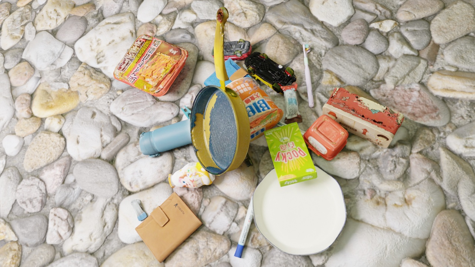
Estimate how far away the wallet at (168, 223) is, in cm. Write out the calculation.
Edge pixels: (146, 246), (188, 206)
Physical span ≈ 13.7 cm
Span in the image = √((188 - 146)² + (246 - 206)²) = 58 px
Focal length ≈ 340 px
Distance = focal length × physical span / span in the image = 340 × 13.7 / 58 = 80.3 cm
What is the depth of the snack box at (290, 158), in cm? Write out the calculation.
Edge pixels: (282, 125), (299, 182)
Physical span ≈ 13.6 cm
Span in the image = √((299 - 282)² + (182 - 125)²) = 59 px
Distance = focal length × physical span / span in the image = 340 × 13.6 / 59 = 78.4 cm
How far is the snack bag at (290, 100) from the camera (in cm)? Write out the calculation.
Edge pixels: (293, 82), (299, 122)
Physical span ≈ 10.3 cm
Span in the image = √((299 - 293)² + (122 - 82)²) = 40 px
Distance = focal length × physical span / span in the image = 340 × 10.3 / 40 = 87.6 cm
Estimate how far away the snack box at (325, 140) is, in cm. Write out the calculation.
Edge pixels: (311, 124), (340, 150)
Physical span ≈ 9.1 cm
Span in the image = √((340 - 311)² + (150 - 124)²) = 39 px
Distance = focal length × physical span / span in the image = 340 × 9.1 / 39 = 79.3 cm
